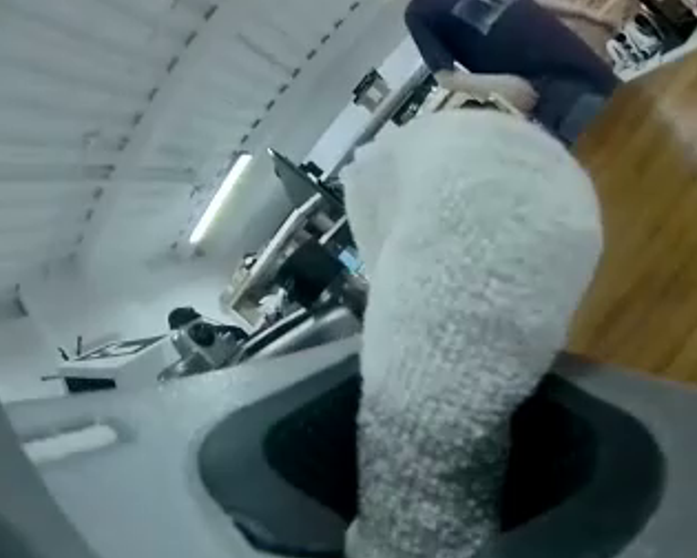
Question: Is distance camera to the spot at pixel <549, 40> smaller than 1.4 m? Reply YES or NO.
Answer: YES

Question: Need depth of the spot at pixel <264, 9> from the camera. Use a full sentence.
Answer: In camera coordinates, the spot at pixel <264, 9> has a depth of 2.23 m.

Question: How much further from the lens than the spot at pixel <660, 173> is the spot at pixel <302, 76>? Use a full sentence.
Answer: The front-to-back separation from the spot at pixel <660, 173> back to the spot at pixel <302, 76> is 3.19 m.

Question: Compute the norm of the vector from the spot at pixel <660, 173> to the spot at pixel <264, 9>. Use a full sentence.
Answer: The actual distance between the spot at pixel <660, 173> and the spot at pixel <264, 9> is close to 3.06 m.

